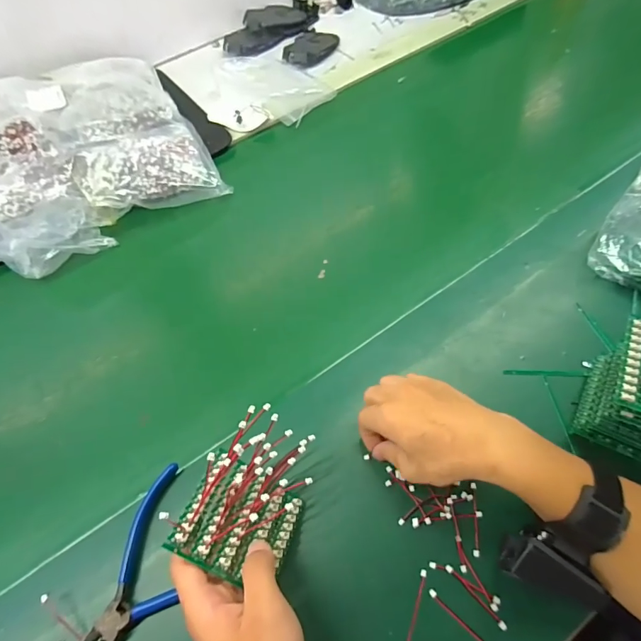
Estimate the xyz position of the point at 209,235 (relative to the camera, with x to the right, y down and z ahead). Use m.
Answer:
(-0.163, -0.120, 0.651)

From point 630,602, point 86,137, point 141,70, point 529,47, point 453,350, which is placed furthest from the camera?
point 529,47

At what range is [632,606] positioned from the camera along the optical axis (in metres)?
0.251

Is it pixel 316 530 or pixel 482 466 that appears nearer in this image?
pixel 482 466

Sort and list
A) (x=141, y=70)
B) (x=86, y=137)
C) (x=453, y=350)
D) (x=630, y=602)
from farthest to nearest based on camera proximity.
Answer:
(x=141, y=70) → (x=86, y=137) → (x=453, y=350) → (x=630, y=602)

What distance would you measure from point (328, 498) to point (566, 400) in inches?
9.47

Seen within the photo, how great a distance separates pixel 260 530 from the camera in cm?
29.9

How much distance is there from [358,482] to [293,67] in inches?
26.72

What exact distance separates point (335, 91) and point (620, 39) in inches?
34.27

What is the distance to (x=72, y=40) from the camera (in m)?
0.797

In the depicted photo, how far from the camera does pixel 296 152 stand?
683 mm

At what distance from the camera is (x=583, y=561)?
0.244 metres

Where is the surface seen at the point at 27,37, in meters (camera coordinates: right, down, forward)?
(-0.460, -0.438, 0.758)

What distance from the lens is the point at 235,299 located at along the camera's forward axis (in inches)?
26.89

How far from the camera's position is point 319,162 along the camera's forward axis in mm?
695

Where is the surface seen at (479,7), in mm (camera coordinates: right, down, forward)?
(298, -562, 804)

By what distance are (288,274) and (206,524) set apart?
465 millimetres

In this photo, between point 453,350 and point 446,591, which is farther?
point 453,350

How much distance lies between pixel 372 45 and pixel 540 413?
0.696m

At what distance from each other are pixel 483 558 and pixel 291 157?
0.612 meters

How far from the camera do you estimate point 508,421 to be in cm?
28.2

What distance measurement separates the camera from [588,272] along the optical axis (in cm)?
42.8

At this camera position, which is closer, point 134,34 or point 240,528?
point 240,528
